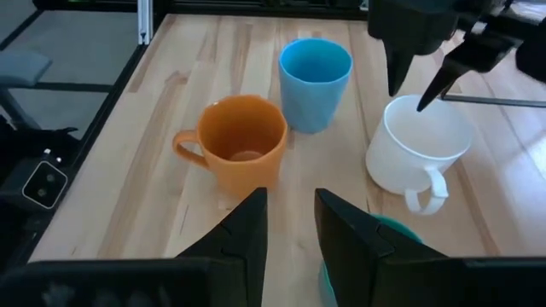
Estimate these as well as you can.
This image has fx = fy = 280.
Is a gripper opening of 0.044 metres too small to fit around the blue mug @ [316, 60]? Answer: Yes.
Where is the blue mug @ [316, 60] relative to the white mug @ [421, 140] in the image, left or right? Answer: Left.
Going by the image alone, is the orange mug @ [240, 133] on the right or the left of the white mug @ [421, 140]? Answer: Left.
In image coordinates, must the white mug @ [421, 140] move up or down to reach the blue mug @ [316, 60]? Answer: Up.
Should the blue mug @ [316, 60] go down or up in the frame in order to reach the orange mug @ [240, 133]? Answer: Down.
